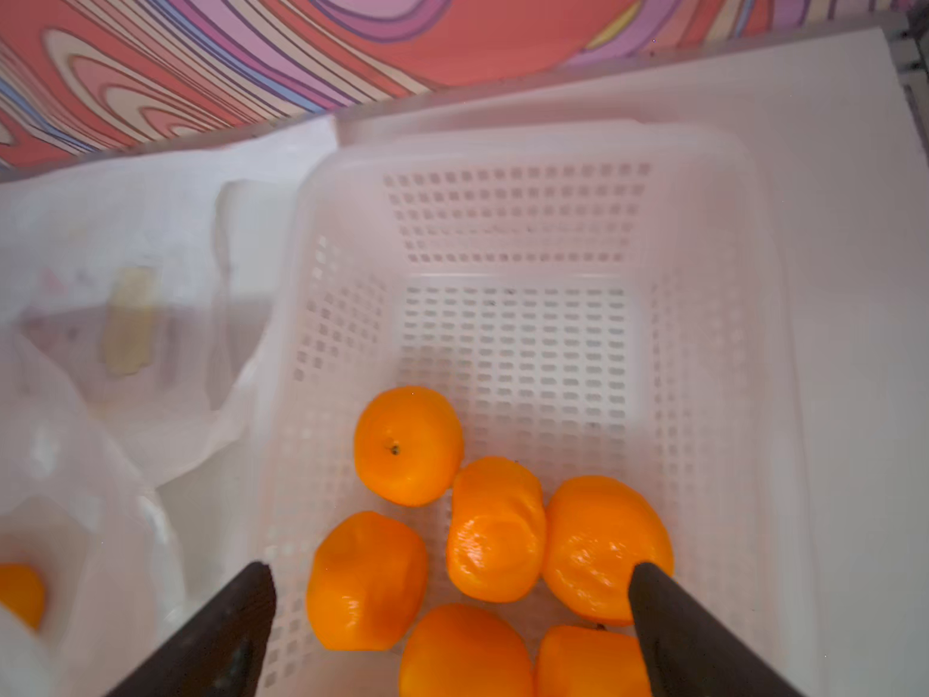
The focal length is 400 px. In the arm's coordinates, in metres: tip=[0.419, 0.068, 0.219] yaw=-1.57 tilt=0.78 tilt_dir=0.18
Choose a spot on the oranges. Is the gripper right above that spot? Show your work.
Oranges: pixel (409, 445)
Going straight down, the gripper lands at: (492, 531)
Error right in the image ≈ -0.052 m
Error up in the image ≈ 0.045 m
Image right, in the arm's axes = (cos(yaw), sin(yaw)) = (cos(-1.57), sin(-1.57)) = (0.001, -1.000)
Image up, in the arm's axes = (-sin(yaw), cos(yaw)) = (1.000, 0.001)
Move = error right × image right + error up × image up = -0.052 × (0.001, -1.000) + 0.045 × (1.000, 0.001) = (0.045, 0.052) m
Target = tip + move = (0.419, 0.068) + (0.045, 0.052) = (0.464, 0.120) m
Length of the move = √(0.045² + 0.052²) = 0.069 m
Lined up (within 0.02 m)? 0.069 ≥ 0.02, so no
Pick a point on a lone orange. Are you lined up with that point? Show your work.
Lone orange: pixel (11, 594)
Going straight down, the gripper lands at: (492, 531)
Error right in the image ≈ -0.394 m
Error up in the image ≈ -0.060 m
Image right, in the arm's axes = (cos(yaw), sin(yaw)) = (cos(-1.57), sin(-1.57)) = (0.001, -1.000)
Image up, in the arm's axes = (-sin(yaw), cos(yaw)) = (1.000, 0.001)
Move = error right × image right + error up × image up = -0.394 × (0.001, -1.000) + (-0.060) × (1.000, 0.001) = (-0.060, 0.394) m
Target = tip + move = (0.419, 0.068) + (-0.060, 0.394) = (0.359, 0.462) m
Length of the move = √((-0.060)² + 0.394²) = 0.399 m
Lined up (within 0.02 m)? 0.399 ≥ 0.02, so no
